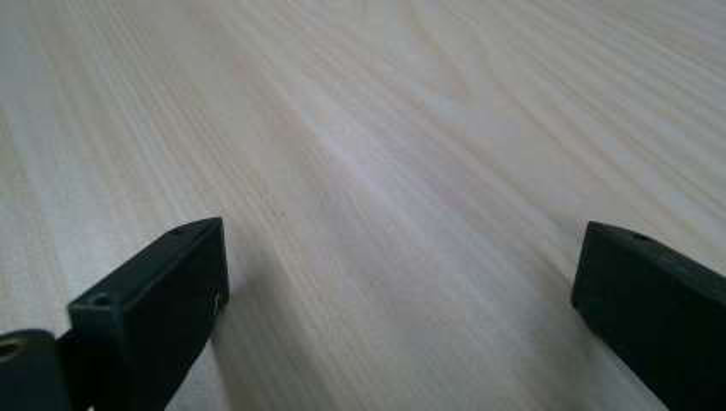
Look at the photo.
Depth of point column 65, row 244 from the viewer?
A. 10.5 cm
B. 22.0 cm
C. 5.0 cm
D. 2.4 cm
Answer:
A
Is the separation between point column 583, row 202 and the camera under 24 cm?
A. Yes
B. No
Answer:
A
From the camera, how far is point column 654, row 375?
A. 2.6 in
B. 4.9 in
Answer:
A
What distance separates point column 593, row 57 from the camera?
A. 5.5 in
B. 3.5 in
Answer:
A
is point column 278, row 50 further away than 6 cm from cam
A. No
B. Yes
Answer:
B
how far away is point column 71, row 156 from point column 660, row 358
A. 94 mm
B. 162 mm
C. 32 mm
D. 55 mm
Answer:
B
